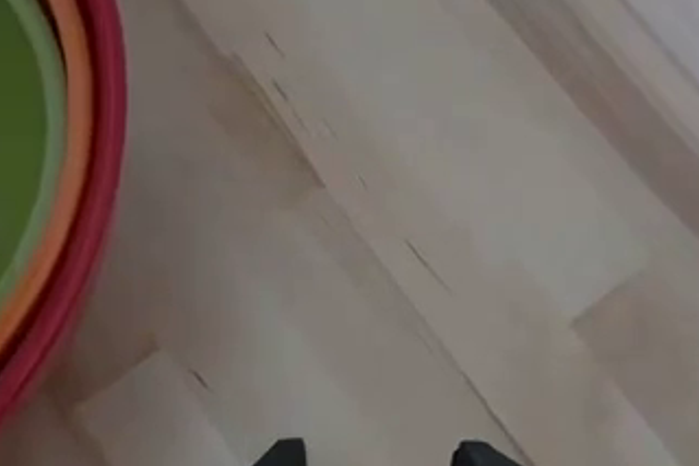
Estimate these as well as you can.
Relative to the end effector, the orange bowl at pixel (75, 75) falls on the left.
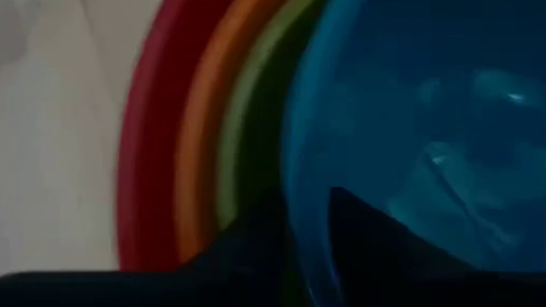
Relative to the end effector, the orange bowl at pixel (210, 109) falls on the left.
